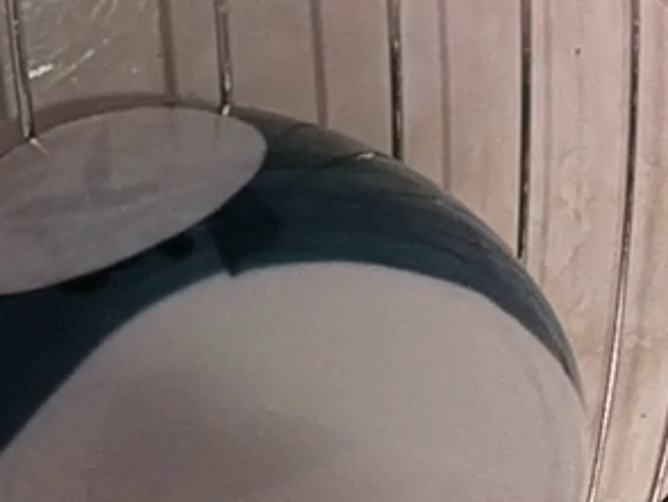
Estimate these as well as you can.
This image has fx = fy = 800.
Which would the camera see as farther away: pixel x=296, y=214 or pixel x=603, y=246?
1. pixel x=603, y=246
2. pixel x=296, y=214
1. pixel x=603, y=246

How far off is pixel x=332, y=419 from pixel x=635, y=453?
1. 0.110 m
2. 0.032 m
3. 0.060 m
4. 0.203 m
4. 0.203 m

is pixel x=114, y=398 nearer to camera compared to pixel x=550, y=385
1. Yes
2. No
1. Yes

Check the photo: how much farther is pixel x=635, y=453 than pixel x=439, y=462?
1. 0.166 m
2. 0.074 m
3. 0.111 m
1. 0.166 m

Pixel x=439, y=462 to pixel x=296, y=214, how far?
1. 0.015 m
2. 0.029 m
2. 0.029 m

